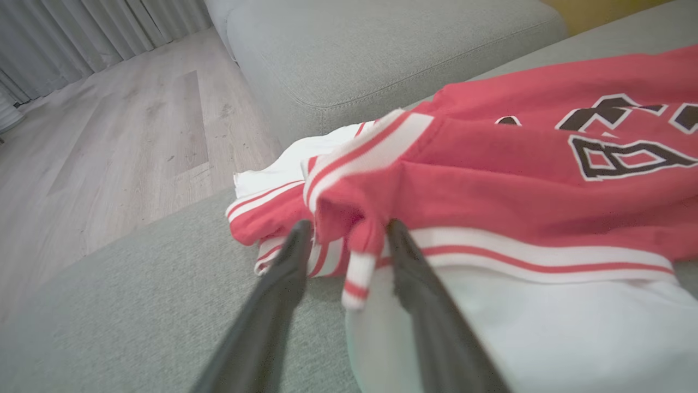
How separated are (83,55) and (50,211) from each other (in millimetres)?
2402

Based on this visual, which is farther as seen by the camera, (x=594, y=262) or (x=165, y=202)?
(x=165, y=202)

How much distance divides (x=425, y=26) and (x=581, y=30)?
13.18 inches

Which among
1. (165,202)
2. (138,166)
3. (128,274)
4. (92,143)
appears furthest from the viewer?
(92,143)

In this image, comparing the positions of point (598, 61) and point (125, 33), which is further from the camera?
point (125, 33)

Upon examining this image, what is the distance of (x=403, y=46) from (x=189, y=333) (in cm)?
46.4

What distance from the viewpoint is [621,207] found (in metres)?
0.114

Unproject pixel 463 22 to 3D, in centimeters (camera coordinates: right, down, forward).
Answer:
(19.4, -31.4, 43.9)

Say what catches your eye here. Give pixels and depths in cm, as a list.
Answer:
- jersey (491, 180): 11.5 cm

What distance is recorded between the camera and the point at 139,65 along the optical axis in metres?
2.183

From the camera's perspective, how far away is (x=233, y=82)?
1437 mm

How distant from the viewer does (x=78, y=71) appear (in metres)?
2.387

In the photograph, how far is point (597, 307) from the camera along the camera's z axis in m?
0.106

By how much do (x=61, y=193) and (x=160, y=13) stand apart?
92.12 inches

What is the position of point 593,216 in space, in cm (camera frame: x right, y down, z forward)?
(11.1, 0.4, 11.6)

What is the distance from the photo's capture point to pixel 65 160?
1253 millimetres

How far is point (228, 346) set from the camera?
0.063 metres

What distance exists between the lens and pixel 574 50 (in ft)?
0.931
